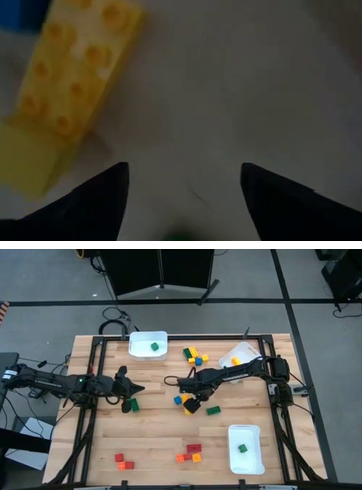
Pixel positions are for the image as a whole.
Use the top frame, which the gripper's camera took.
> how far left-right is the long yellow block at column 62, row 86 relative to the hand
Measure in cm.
Relative to the jaws, the side-to-side position of the long yellow block at column 62, row 86 is 5.2 cm to the left.
